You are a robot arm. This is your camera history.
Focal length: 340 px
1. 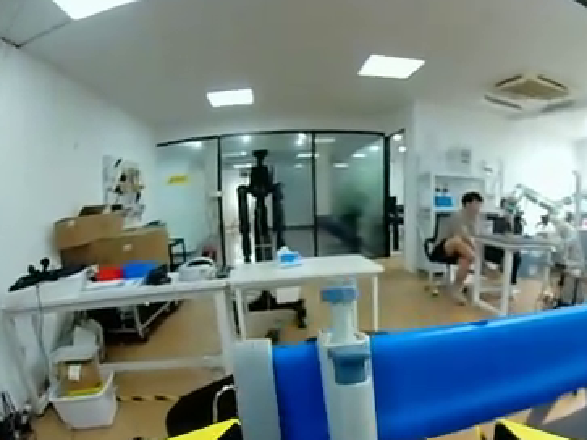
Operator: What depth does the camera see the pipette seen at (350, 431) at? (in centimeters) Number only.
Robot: 13.6
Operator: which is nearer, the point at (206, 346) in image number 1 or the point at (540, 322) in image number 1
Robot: point at (540, 322) in image number 1
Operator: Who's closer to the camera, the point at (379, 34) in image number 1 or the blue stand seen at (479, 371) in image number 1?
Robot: blue stand seen at (479, 371) in image number 1
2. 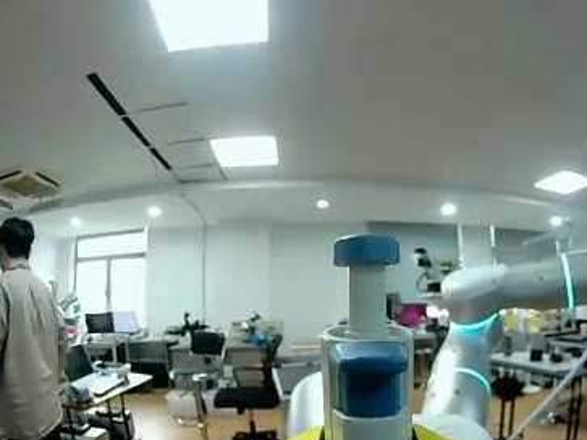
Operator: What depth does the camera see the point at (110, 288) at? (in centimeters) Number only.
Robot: 530.8
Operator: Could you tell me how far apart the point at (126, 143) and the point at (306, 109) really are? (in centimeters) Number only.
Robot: 162.6
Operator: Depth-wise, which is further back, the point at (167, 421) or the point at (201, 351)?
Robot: point at (167, 421)
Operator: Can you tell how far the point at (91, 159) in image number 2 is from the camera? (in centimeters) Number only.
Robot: 300.2
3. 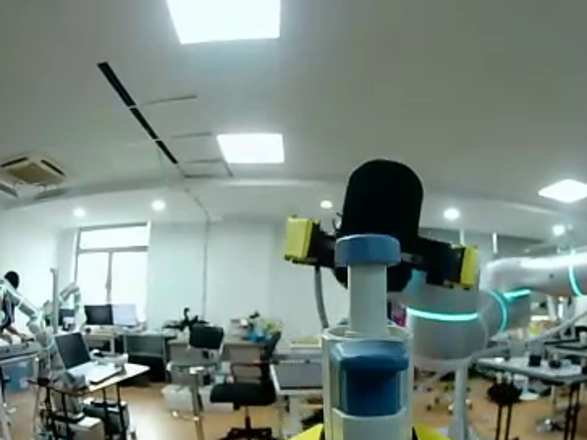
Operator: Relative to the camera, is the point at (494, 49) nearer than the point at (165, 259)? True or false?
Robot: true
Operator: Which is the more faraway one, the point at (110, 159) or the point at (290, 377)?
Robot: point at (110, 159)
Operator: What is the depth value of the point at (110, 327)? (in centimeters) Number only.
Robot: 489.7
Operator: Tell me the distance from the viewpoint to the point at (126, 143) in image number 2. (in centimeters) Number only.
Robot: 284.9
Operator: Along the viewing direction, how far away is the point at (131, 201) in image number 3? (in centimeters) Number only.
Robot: 437.4
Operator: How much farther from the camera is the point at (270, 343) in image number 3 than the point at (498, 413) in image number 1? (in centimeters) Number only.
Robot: 271.1
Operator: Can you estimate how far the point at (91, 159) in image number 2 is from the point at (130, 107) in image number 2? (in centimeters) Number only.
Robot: 105.4
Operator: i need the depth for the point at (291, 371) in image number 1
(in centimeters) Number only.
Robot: 16.8
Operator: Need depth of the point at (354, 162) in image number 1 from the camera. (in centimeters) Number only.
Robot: 580.9
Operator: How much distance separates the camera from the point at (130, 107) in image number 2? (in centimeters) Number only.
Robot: 232.1
